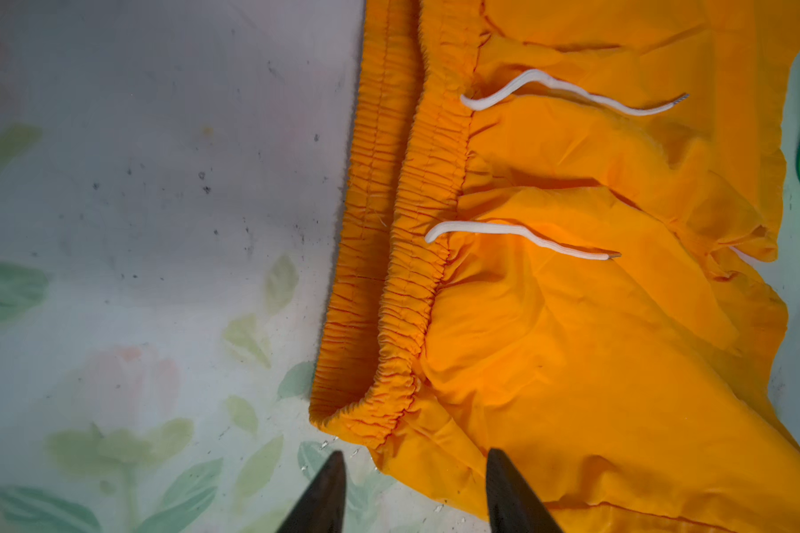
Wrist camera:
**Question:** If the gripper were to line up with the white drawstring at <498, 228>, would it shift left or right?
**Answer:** right

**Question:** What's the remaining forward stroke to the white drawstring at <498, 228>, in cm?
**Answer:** 11.6 centimetres

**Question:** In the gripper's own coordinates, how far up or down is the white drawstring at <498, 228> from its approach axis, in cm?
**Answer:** up 3.7 centimetres

